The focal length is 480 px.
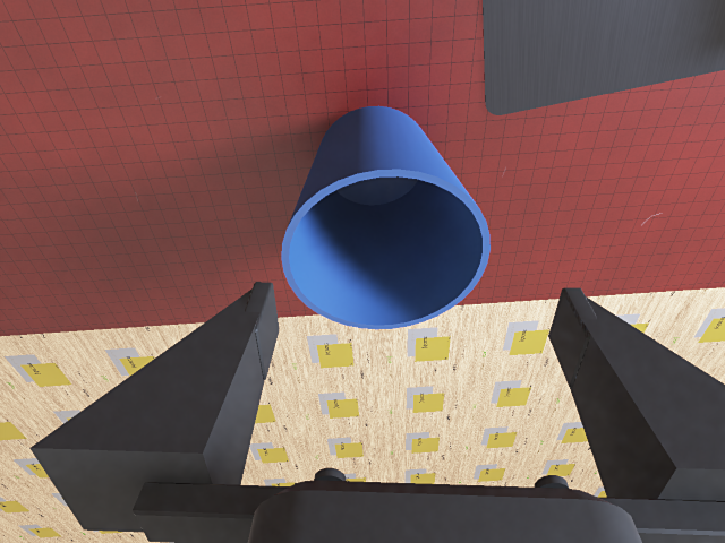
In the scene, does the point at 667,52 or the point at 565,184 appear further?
the point at 565,184

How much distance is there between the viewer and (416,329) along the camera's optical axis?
1.700m

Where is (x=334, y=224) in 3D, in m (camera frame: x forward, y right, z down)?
(0.249, -0.014, -0.024)

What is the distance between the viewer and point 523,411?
6.867 ft

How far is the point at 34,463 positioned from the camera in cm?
221.1

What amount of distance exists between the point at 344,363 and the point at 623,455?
1.750 m

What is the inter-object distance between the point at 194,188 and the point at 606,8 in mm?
218

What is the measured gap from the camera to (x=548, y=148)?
0.257 metres

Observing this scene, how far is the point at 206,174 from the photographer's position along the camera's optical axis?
258 mm

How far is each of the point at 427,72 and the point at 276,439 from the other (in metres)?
2.155

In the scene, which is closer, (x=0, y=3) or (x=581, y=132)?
(x=0, y=3)

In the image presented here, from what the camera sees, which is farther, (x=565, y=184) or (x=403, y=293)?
(x=565, y=184)

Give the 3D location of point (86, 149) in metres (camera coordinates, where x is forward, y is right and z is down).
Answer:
(0.246, -0.141, -0.062)

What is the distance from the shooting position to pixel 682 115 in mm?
247

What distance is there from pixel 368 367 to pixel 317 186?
1703 millimetres

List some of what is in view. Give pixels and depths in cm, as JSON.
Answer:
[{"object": "cup", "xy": [383, 226], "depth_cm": 26.0}]

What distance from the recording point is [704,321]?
173.9 centimetres

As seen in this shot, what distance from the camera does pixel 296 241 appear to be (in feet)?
0.663
